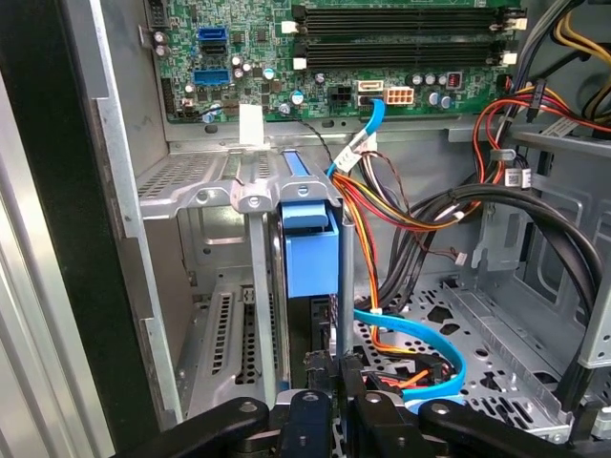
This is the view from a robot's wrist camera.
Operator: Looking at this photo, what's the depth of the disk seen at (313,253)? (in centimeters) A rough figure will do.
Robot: 15
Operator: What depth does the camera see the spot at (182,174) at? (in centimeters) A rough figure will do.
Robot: 20
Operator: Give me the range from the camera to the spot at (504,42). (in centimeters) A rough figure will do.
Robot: 26
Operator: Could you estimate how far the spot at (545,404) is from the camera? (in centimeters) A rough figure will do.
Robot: 21
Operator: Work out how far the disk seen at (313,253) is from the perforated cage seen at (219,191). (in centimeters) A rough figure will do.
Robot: 4
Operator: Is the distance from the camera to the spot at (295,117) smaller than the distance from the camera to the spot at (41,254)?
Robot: no
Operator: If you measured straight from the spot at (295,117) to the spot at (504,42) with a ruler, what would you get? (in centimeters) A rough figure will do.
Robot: 15
